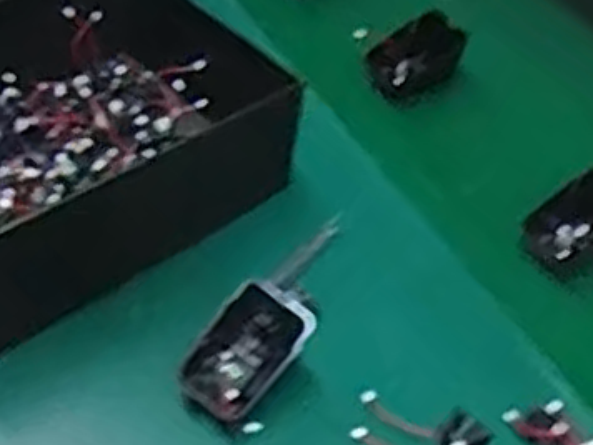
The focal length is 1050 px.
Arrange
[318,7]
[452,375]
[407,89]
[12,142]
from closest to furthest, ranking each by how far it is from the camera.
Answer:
[452,375]
[12,142]
[407,89]
[318,7]

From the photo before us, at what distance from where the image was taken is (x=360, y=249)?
639mm

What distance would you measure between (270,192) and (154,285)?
0.098 metres

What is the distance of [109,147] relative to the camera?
0.635 metres

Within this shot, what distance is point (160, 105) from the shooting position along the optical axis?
0.685m

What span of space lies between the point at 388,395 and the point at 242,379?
80 mm

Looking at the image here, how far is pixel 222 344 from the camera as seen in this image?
56.0 cm

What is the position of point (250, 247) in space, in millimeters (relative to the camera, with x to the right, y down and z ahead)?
(-27, 15, 629)

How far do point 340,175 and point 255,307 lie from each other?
0.411 ft

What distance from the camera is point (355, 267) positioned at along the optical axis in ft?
2.066

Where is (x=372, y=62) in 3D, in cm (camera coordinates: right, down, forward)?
(5.3, -11.3, 75.0)

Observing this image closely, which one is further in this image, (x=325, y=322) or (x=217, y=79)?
(x=217, y=79)

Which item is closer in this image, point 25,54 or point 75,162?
point 75,162

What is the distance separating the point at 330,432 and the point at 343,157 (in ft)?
0.575

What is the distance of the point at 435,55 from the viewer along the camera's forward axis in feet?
2.493

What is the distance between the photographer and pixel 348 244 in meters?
0.642

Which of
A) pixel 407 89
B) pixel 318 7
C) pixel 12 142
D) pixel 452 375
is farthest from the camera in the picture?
pixel 318 7

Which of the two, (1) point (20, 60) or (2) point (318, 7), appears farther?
(2) point (318, 7)

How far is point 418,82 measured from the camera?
757mm

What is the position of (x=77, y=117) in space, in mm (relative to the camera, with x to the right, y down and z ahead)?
(-141, -68, 670)

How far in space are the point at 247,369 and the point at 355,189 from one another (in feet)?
0.483

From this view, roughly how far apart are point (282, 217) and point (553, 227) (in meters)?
0.166

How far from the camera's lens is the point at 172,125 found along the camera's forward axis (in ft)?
2.179
